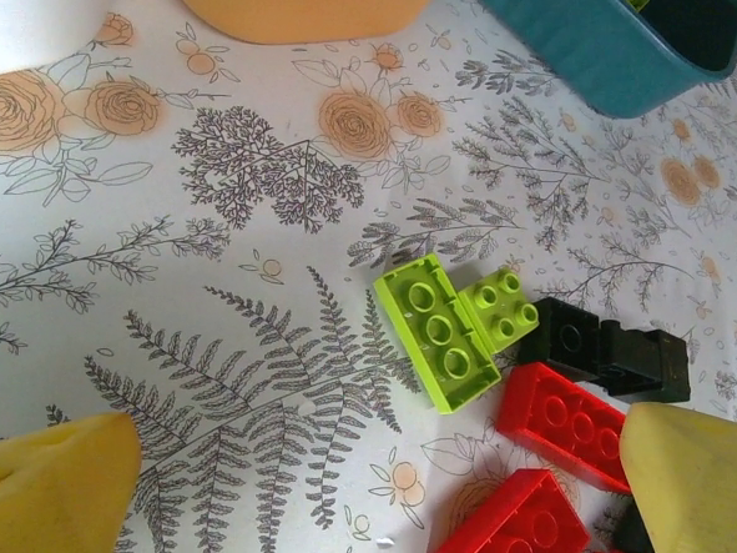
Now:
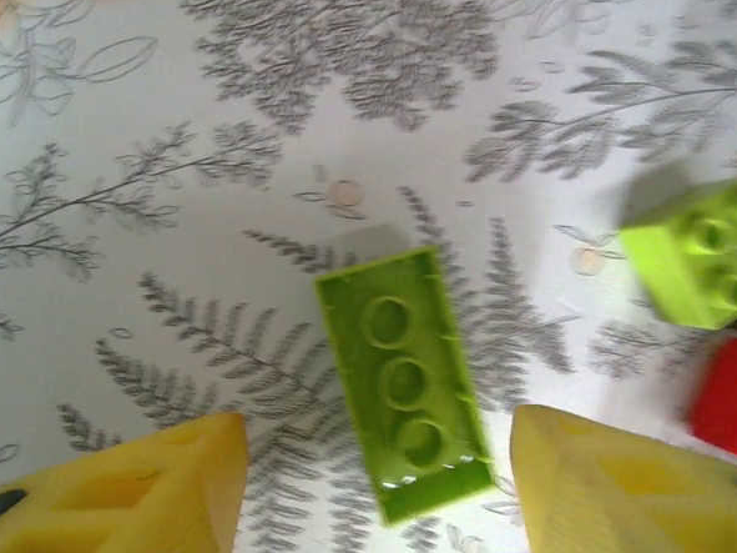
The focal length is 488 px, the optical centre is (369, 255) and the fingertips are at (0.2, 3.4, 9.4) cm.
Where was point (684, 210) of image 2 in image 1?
[474, 283]
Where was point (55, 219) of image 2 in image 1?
[66, 269]
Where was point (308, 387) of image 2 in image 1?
[242, 397]
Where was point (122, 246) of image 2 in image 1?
[114, 291]
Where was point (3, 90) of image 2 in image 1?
[41, 183]
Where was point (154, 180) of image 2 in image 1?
[141, 249]
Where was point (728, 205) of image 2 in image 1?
[497, 281]
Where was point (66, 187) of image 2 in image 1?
[77, 249]
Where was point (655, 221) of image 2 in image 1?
[460, 290]
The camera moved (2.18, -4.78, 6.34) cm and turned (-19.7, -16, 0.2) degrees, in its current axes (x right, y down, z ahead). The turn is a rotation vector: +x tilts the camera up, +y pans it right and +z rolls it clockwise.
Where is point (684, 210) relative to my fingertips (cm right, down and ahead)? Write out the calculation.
Same point in image 1: (474, 283)
Lens distortion: small
Without the rotation = (474, 283) rotated by (19.7, 16, -0.2) degrees = (640, 103)
Parallax in y = 103 - 210 = -107 px
Pixels from centre = 103 - 255 = -152 px
Depth = (focal length × move down - pixels from centre × move ahead) / parallax = (488 × (-4.78) - (-152) × 6.34) / (-107) = (-2332.64 - (-963.68)) / (-107) = -1368.96 / (-107) = 12.8 cm
Right of the camera = (x - centre x) × depth / focal length = (684 - 369) × 12.8 / 488 = 8.3 cm
Down from the camera = (y - centre y) × depth / focal length = (210 - 255) × 12.8 / 488 = -1.2 cm
Offset = (right, down, depth) - fingertips = (8.3, -1.2, 12.8) - (0.2, 3.4, 9.4) = (8.1, -4.6, 3.4) cm
Between the fingers? no
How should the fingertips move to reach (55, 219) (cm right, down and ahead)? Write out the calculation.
Same point in image 1: (66, 269)
Lens distortion: small
Without the rotation = (66, 269) rotated by (19.7, 16, -0.2) degrees = (222, 105)
Parallax in x = 222 - 55 = 167 px
Pixels from centre = 222 - 369 = -147 px
Depth = (focal length × move right - pixels from centre × move ahead) / parallax = (488 × 2.18 - (-147) × 6.34) / 167 = (1063.84 - (-931.98)) / 167 = 1995.82 / 167 = 12.0 cm
Right of the camera = (x - centre x) × depth / focal length = (55 - 369) × 12.0 / 488 = -7.7 cm
Down from the camera = (y - centre y) × depth / focal length = (219 - 255) × 12.0 / 488 = -0.9 cm
Offset = (right, down, depth) - fingertips = (-7.7, -0.9, 12.0) - (0.2, 3.4, 9.4) = (-7.9, -4.3, 2.6) cm
Between the fingers? no
